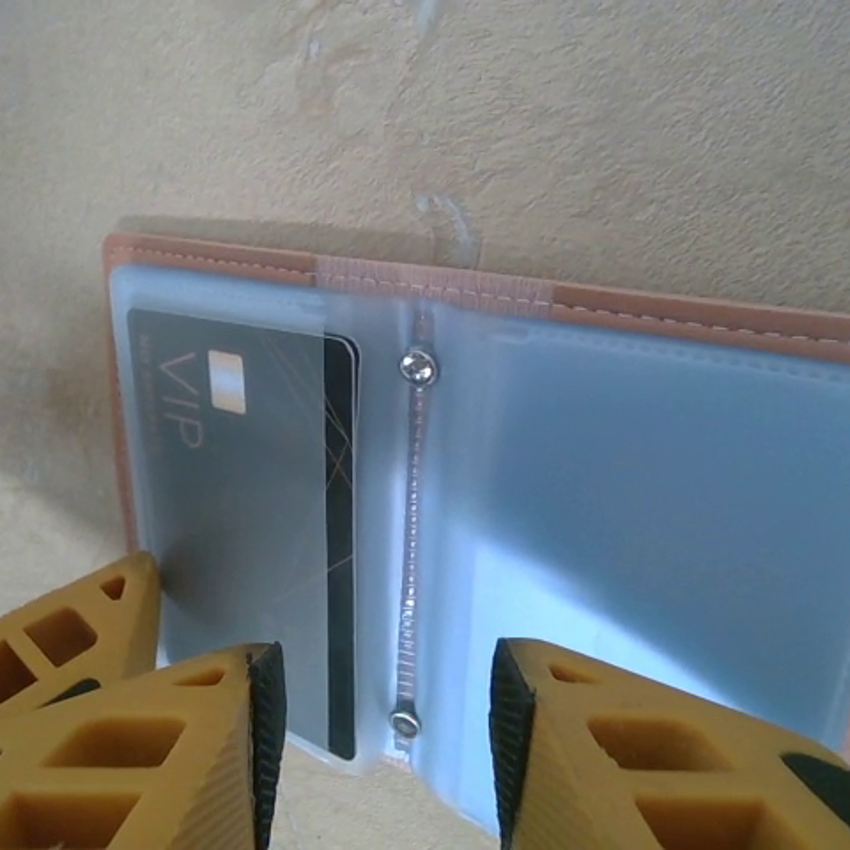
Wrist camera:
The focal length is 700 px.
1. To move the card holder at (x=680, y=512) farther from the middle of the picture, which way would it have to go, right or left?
right
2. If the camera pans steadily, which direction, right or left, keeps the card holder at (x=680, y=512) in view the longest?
right
